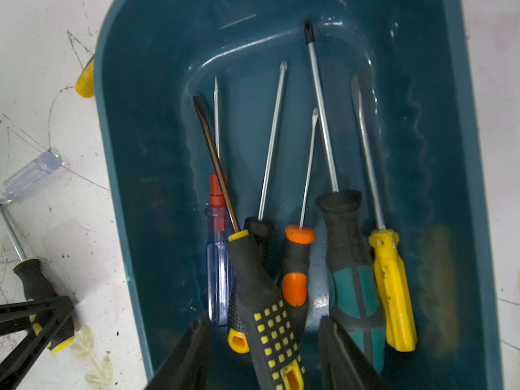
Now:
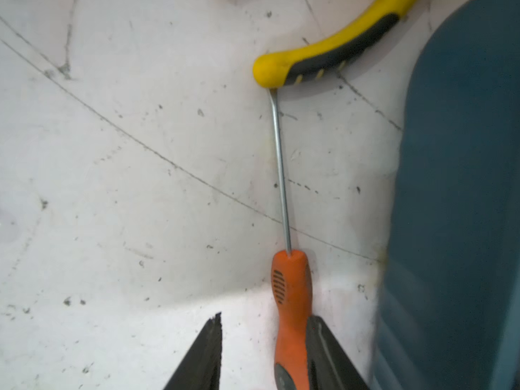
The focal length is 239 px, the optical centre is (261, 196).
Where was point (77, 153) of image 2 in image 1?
[55, 188]
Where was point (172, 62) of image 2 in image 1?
[81, 136]
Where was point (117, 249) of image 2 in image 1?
[74, 232]
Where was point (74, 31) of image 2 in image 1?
[48, 136]
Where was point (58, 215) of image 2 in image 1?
[52, 218]
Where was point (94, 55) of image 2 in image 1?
[55, 143]
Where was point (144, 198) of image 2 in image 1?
[81, 204]
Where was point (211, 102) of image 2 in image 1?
[99, 150]
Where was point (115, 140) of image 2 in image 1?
[66, 178]
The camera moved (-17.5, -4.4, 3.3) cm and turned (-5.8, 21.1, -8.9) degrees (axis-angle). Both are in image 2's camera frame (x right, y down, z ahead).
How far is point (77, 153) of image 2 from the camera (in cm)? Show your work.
In image 1: (55, 188)
Lens distortion: small
Corrected for the turn = (55, 188) rotated by (5.8, -21.1, 8.9) degrees = (-185, 89)
Shift in x = -185 - 77 = -262 px
Pixels from centre = -185 - 261 = -446 px
Depth = (focal length × move right - pixels from centre × move ahead) / shift = (239 × (-17.5) - (-446) × 3.3) / (-262) = (-4182.5 - (-1471.8)) / (-262) = -2710.7 / (-262) = 10.3 cm
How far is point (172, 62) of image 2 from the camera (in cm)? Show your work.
In image 1: (81, 136)
Lens distortion: small, but non-square pixels can throw off triangulation
Estimated depth ≈ 10.1 cm
